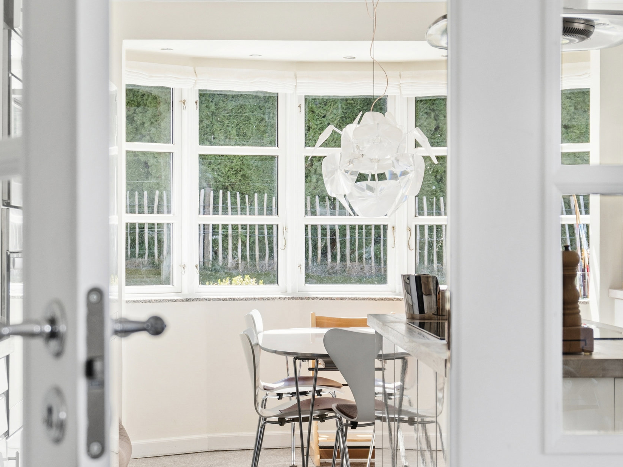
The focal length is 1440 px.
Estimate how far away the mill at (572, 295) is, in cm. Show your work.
Endpoints: (571, 250), (571, 353)
Actual size ≈ 23.9 cm
Apparent size = 353 - 250 = 103 px
Depth = focal length * actual size / apparent size = 1440 * 23.9 / 103 = 334.1 cm
